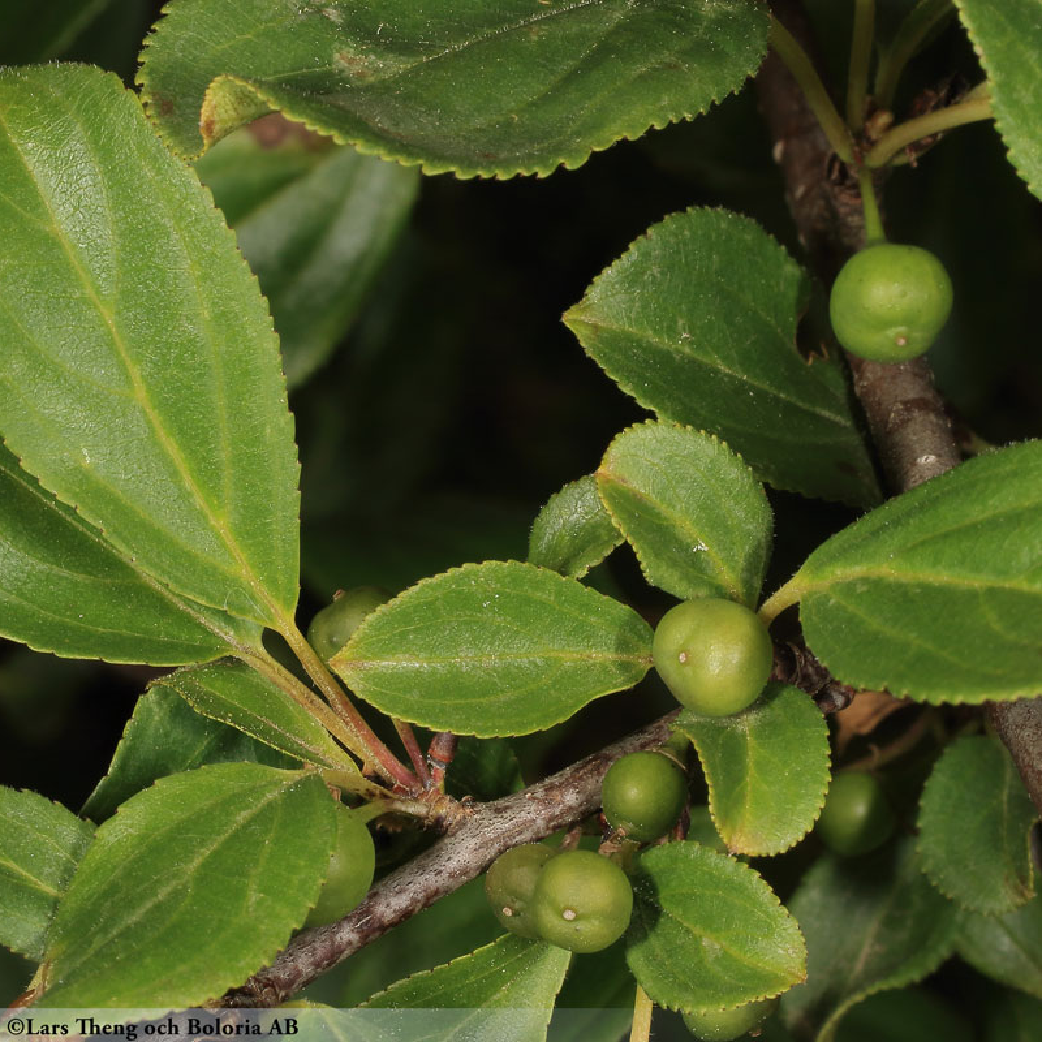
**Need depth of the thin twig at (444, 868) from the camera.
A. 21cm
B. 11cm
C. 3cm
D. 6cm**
B

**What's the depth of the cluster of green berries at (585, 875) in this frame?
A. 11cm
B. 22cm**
A

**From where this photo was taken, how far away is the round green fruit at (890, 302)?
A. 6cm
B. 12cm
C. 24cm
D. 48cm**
B

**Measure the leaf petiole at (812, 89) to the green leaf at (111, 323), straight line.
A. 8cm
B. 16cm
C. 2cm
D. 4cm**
D

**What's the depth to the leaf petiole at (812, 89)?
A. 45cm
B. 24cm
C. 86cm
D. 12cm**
D

